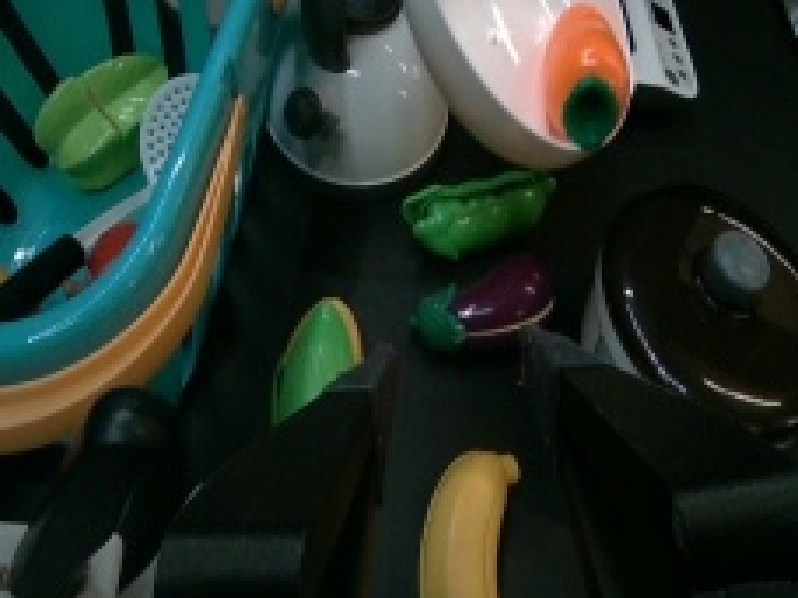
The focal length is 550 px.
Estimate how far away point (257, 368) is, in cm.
28.5
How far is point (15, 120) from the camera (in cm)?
31.1
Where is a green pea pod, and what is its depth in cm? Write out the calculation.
Location: (477, 215)
Opposite edges: (409, 228), (543, 204)
Size in pixels = √((543 - 409)² + (228 - 204)²) = 136 px
True size ≈ 8.3 cm
Distance from the camera = focal length × true size / size in pixels = 550 × 8.3 / 136 = 33.6 cm
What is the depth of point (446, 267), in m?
0.329
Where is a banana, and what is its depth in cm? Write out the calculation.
Location: (460, 547)
Opposite edges: (422, 580), (496, 585)
Size in pixels = √((496 - 422)² + (585 - 580)²) = 74 px
True size ≈ 3.1 cm
Distance from the camera = focal length × true size / size in pixels = 550 × 3.1 / 74 = 23.0 cm
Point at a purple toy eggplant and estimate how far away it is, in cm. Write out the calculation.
Location: (519, 292)
Opposite edges: (425, 340), (548, 282)
Size in pixels = √((548 - 425)² + (340 - 282)²) = 136 px
True size ≈ 7.0 cm
Distance from the camera = focal length × true size / size in pixels = 550 × 7.0 / 136 = 28.3 cm
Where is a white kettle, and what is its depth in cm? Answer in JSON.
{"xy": [355, 106], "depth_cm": 31.8}
